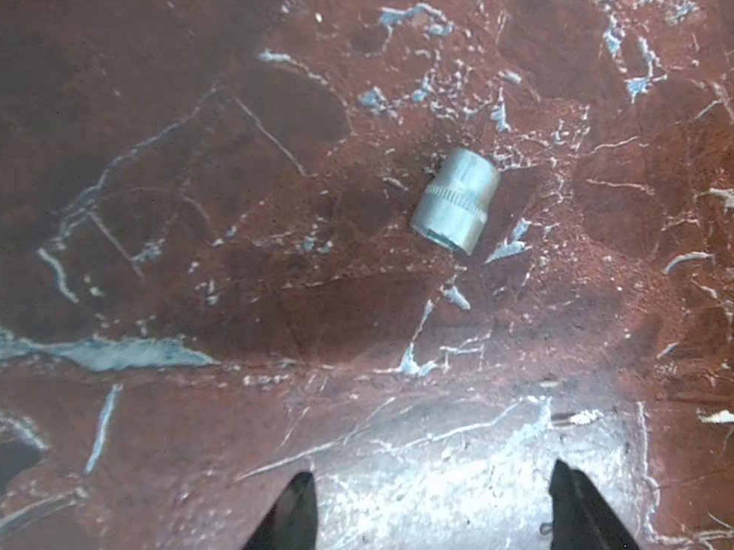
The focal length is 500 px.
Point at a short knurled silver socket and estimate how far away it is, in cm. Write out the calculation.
Position in the image: (454, 213)
Edges: (428, 183), (488, 213)
Size in the image = √((488 - 428)² + (213 - 183)²) = 67 px
Real size ≈ 1.7 cm
Distance from the camera = focal length · real size / size in the image = 500 · 1.7 / 67 = 12.7 cm
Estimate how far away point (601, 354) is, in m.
0.156
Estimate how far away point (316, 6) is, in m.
0.135
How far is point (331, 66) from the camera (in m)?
0.136
